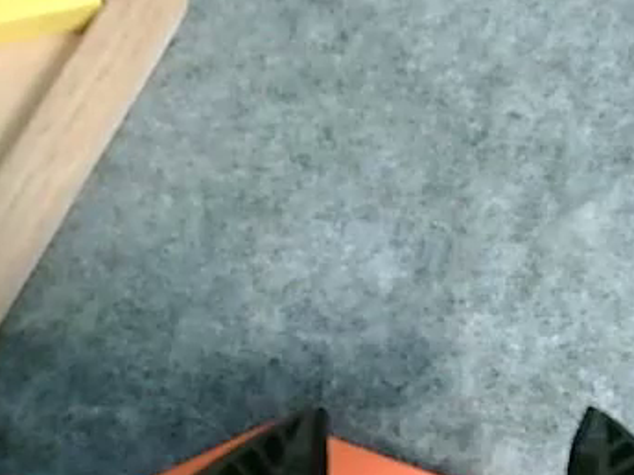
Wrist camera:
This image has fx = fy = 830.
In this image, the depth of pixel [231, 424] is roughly 14.0cm.
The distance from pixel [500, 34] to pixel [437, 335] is 6.3cm.
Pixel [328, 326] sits 14.7cm from the camera.
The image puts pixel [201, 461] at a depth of 13.4cm.
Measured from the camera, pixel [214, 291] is 14.5cm away.
